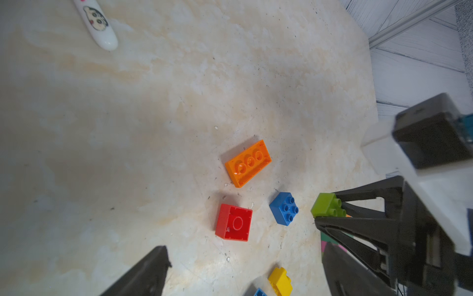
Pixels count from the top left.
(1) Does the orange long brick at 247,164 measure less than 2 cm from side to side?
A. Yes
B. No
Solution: B. No
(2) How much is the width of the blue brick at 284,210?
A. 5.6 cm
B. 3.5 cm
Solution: B. 3.5 cm
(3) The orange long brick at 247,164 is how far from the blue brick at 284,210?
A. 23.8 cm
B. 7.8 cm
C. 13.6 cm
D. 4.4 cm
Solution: B. 7.8 cm
